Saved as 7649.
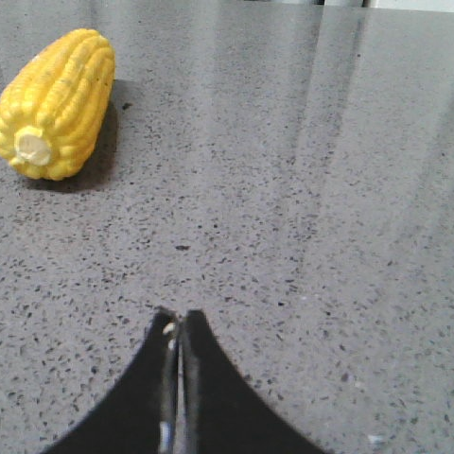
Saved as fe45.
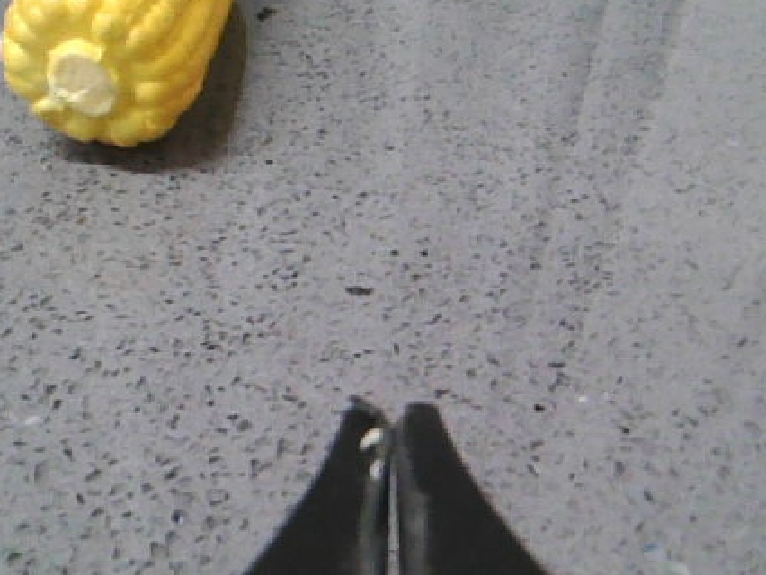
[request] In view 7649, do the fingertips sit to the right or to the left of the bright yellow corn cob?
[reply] right
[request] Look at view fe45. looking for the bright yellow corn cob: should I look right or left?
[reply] left
